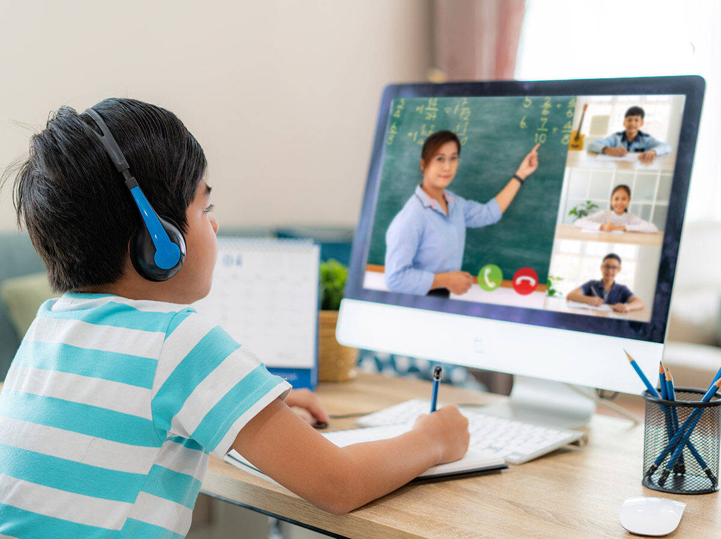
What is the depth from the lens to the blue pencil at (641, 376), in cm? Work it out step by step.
Edge pixels: (625, 352), (658, 398)
Physical size across the line of sight ≈ 6.6 cm
Size in the image = √((658 − 625)² + (398 − 352)²) = 57 px
Focal length ≈ 640 px
Distance = focal length × physical size ÷ size in the image = 640 × 6.6 ÷ 57 = 74.1 cm
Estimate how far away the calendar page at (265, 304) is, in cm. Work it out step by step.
Edge pixels: (294, 239), (294, 387)
Physical size across the line of sight ≈ 27.0 cm
Size in the image = 387 − 239 = 148 px
Distance = focal length × physical size ÷ size in the image = 640 × 27.0 ÷ 148 = 116.8 cm
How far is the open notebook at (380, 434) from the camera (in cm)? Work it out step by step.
Edge pixels: (226, 460), (496, 455)
Physical size across the line of sight ≈ 32.8 cm
Size in the image = √((496 − 226)² + (460 − 455)²) = 270 px
Distance = focal length × physical size ÷ size in the image = 640 × 32.8 ÷ 270 = 77.7 cm
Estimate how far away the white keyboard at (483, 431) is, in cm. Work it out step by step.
Edge pixels: (356, 421), (582, 434)
Physical size across the line of sight ≈ 31.9 cm
Size in the image = √((582 − 356)² + (434 − 421)²) = 226 px
Distance = focal length × physical size ÷ size in the image = 640 × 31.9 ÷ 226 = 90.3 cm
